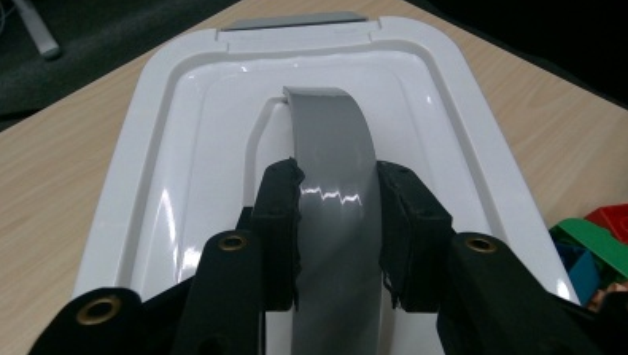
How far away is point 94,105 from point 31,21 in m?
1.57

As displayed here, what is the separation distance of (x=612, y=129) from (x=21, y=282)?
511 mm

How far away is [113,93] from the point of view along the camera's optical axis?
0.36 m

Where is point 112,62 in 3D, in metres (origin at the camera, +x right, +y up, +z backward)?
(-0.803, 0.455, -1.346)

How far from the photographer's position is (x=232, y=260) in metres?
0.07

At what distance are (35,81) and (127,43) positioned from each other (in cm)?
36.9

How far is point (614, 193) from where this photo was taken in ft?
0.93

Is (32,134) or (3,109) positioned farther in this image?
(3,109)

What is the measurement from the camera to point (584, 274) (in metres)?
0.23

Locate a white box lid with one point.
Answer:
(170,180)

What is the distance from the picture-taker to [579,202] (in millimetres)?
279

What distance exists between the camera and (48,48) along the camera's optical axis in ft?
4.40

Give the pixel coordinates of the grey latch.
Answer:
[293,23]

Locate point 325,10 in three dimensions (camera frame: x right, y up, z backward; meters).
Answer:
(0.014, 0.206, -0.423)

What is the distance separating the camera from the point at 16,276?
0.845 feet

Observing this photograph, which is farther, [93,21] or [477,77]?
[93,21]

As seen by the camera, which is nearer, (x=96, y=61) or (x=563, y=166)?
(x=563, y=166)

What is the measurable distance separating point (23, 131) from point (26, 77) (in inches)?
52.37

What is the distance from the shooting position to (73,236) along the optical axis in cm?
27.5
